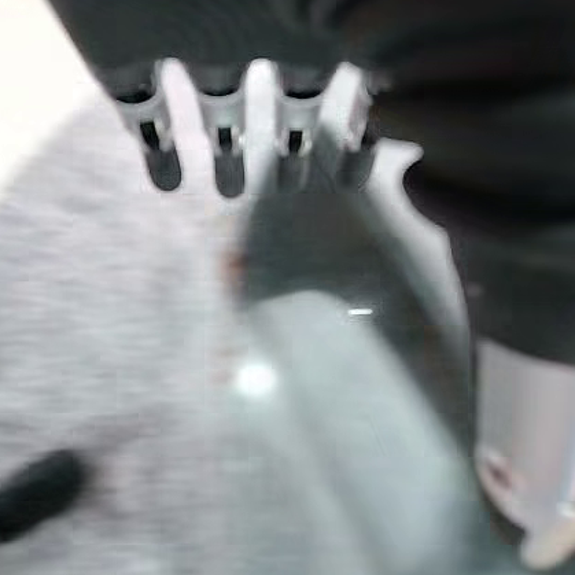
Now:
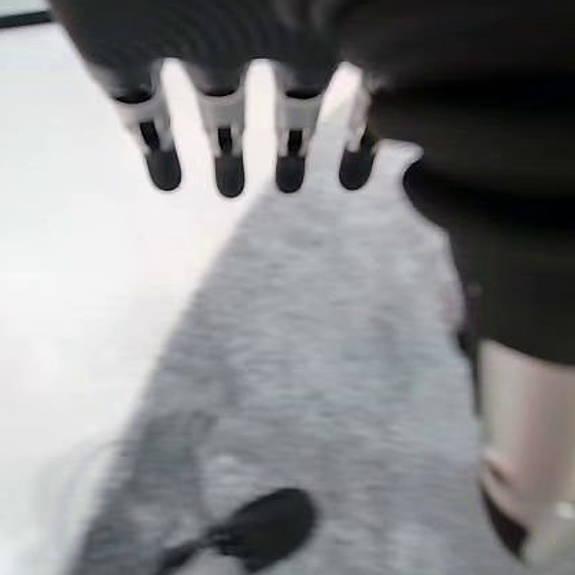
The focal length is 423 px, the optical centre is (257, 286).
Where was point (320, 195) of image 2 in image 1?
[102, 161]
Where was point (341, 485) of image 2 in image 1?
[109, 442]
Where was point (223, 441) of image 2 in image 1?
out of view
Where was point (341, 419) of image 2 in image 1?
[112, 380]
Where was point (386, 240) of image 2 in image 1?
[168, 205]
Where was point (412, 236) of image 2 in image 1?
[193, 201]
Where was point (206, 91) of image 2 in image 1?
on the gripper
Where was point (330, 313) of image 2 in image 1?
[106, 278]
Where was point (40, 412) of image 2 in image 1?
out of view
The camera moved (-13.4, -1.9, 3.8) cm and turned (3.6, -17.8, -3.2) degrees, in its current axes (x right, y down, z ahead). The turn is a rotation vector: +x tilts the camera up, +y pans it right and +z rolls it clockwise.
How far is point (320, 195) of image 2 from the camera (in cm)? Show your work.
In image 1: (102, 161)
Lens distortion: small
Corrected for the turn = (102, 161) rotated by (-3.6, 17.8, 3.2) degrees = (247, 192)
Disparity in x = 247 - 320 = -73 px
Pixels from centre = 247 - 257 = -10 px
Depth = (focal length · move right - pixels from centre · move ahead) / disparity = (423 · (-13.4) - (-10) · 3.8) / (-73) = (-5668.2 - (-38)) / (-73) = -5630.2 / (-73) = 77.1 cm
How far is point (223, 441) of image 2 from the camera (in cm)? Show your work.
In image 1: out of view, so can't triangulate
Estimated depth ≈ 55.8 cm
